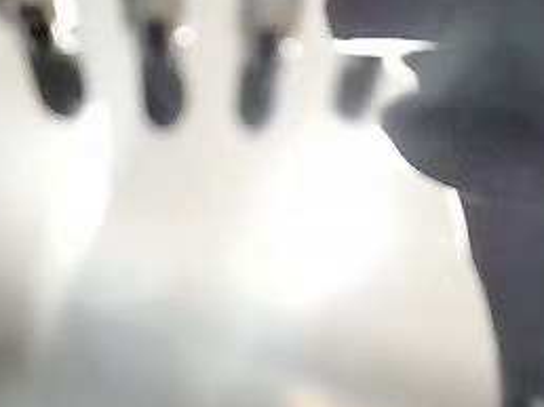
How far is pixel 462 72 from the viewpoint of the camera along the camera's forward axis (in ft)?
0.236

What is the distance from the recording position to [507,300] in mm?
84

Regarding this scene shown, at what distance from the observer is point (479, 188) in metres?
0.076

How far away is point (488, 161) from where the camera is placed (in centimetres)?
7.4

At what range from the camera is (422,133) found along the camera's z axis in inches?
3.03
